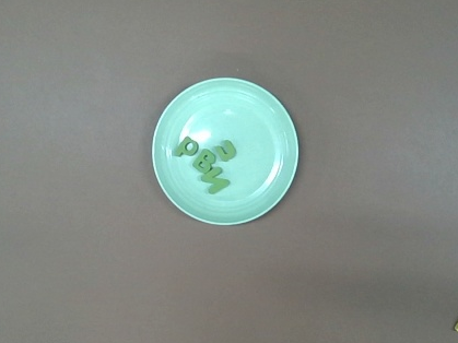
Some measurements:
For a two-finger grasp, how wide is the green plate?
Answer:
about 20.0 cm
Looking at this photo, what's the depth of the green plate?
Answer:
about 59.4 cm
